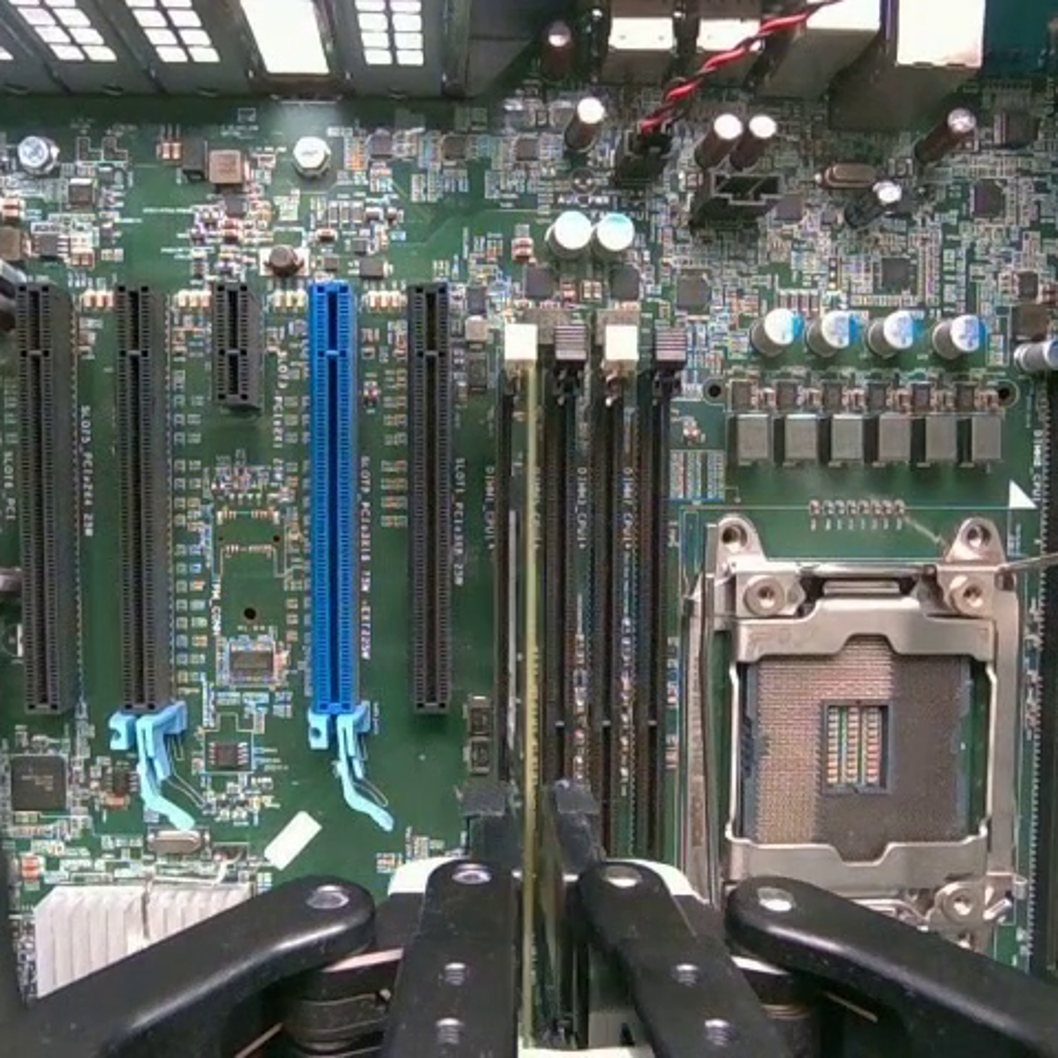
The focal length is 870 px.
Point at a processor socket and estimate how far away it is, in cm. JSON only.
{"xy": [865, 715], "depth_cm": 19.5}
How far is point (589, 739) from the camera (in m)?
0.193
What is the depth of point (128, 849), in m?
0.193
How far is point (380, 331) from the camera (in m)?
0.190
